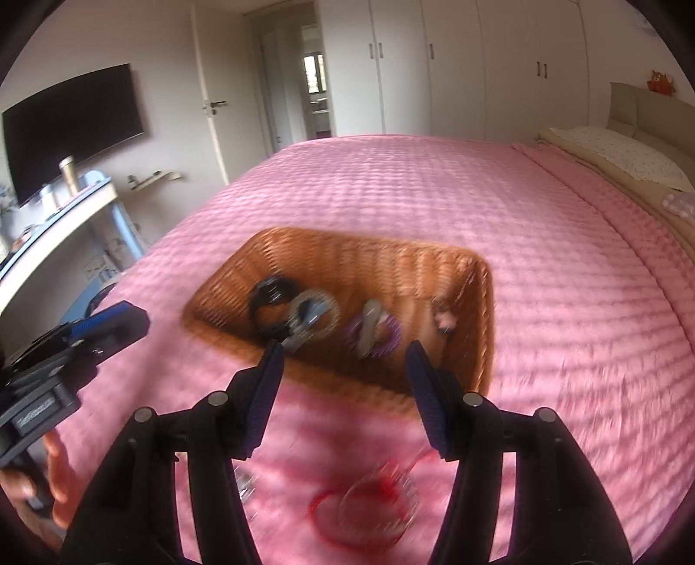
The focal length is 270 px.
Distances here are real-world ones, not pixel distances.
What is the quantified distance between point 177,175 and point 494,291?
203.1 centimetres

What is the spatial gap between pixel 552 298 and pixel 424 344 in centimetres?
19.9

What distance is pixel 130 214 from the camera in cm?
124.0

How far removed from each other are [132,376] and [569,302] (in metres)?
0.573

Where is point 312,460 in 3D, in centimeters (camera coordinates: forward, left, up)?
(17.9, 2.7, -14.2)

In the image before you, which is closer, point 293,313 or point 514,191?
point 293,313

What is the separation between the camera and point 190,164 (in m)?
1.642

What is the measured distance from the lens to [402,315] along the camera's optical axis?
28.1 centimetres

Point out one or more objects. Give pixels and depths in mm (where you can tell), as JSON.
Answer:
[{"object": "pink quilted bedspread", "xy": [435, 183], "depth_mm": 584}, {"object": "black bracelet", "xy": [269, 300]}, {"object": "wicker basket", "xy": [348, 261], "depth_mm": 324}]

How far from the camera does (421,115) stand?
1593 mm

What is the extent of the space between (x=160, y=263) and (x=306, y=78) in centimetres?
395.6

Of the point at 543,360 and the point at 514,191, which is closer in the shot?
the point at 543,360

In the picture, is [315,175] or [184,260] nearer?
[184,260]

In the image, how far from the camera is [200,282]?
0.374m

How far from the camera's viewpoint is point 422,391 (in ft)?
0.281

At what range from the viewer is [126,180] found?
1.160 m

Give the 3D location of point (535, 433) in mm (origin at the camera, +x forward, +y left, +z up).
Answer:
(54, -55, -44)

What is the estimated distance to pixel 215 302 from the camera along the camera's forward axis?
0.896 feet
